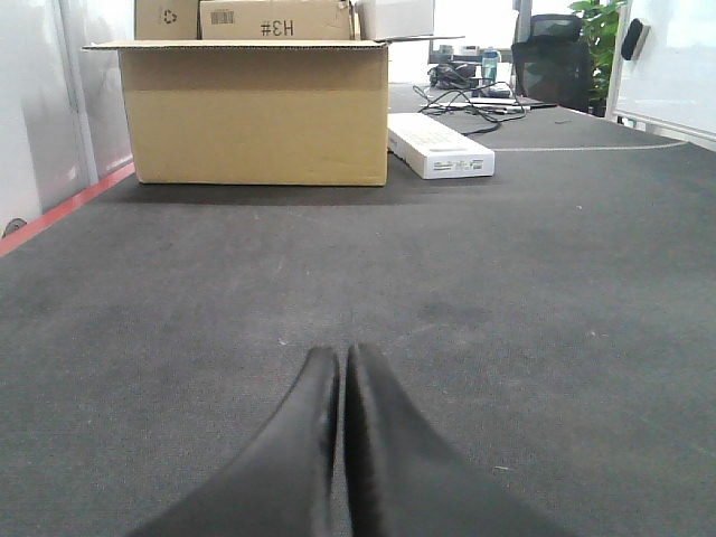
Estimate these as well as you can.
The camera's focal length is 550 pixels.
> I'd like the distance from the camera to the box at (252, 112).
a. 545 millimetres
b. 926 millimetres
b. 926 millimetres
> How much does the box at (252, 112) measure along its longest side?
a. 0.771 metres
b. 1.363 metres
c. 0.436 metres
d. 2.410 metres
c. 0.436 metres
